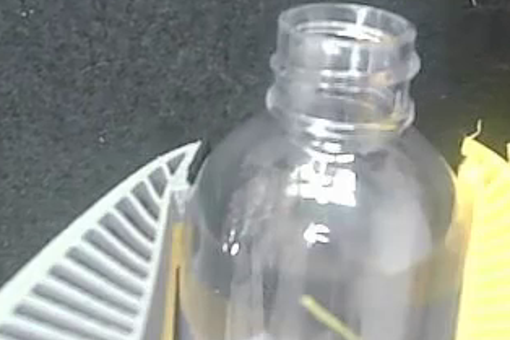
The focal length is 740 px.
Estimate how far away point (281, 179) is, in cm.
10.7
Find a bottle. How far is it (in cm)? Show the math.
Pixel: (325, 235)
Edge pixels: (184, 233), (463, 233)
Size in the image = 463 - 184 = 279 px
Real size ~ 4.1 cm
Depth = focal length * real size / size in the image = 740 * 4.1 / 279 = 10.9 cm
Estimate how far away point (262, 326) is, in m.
0.101
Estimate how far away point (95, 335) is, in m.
0.089
